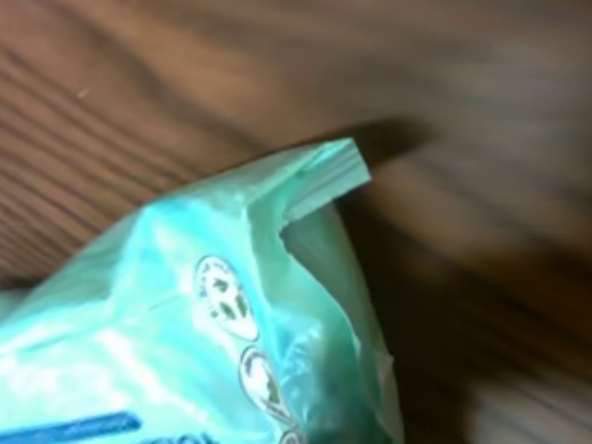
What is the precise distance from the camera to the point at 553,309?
0.093 m

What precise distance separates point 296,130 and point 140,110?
0.111ft

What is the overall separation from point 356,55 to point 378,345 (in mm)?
46

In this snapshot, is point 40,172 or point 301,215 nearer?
point 301,215

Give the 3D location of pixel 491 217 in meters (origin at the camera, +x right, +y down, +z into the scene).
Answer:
(0.031, -0.001, 0.094)

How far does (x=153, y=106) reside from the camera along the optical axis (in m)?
0.121

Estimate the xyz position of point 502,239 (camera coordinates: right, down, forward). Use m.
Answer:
(0.033, 0.003, 0.095)

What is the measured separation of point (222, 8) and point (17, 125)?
0.059 meters

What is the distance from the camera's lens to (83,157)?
0.133m

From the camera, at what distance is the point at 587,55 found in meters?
0.082

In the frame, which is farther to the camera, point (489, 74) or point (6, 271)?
point (6, 271)

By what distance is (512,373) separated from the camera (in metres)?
0.100

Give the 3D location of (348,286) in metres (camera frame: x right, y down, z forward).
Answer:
(0.008, 0.010, 0.090)

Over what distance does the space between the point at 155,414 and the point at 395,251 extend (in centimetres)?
5.0

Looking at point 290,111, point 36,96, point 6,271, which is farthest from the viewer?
point 6,271

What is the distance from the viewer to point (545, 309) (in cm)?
9.4

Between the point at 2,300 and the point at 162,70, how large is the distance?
66 millimetres

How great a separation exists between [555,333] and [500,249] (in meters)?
0.017

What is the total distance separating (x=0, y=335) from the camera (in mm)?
119

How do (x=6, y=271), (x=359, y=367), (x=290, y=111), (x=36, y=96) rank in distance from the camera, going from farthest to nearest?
(x=6, y=271) > (x=36, y=96) > (x=290, y=111) > (x=359, y=367)

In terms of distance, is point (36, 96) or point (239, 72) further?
point (36, 96)

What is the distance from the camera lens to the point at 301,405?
86mm

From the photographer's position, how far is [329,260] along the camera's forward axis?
90 mm
